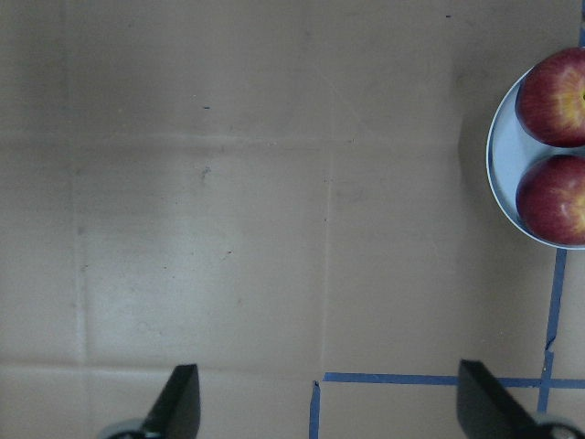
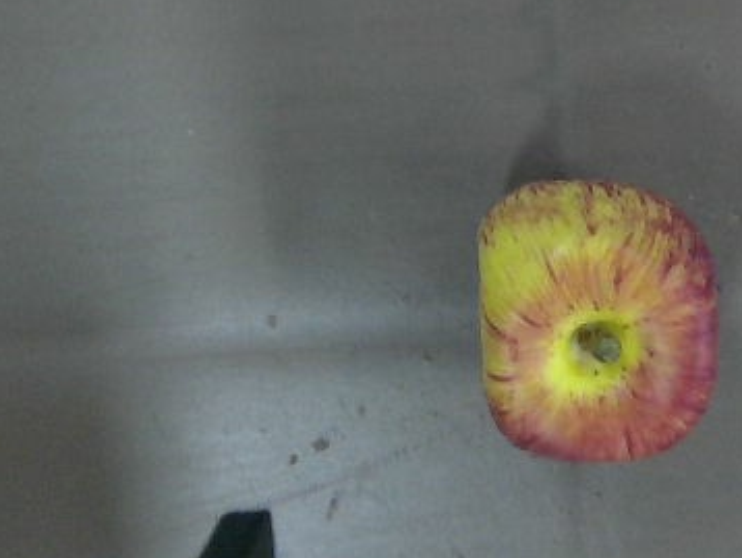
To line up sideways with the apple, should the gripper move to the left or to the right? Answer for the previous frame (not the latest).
right
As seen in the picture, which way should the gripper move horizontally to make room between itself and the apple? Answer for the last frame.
left
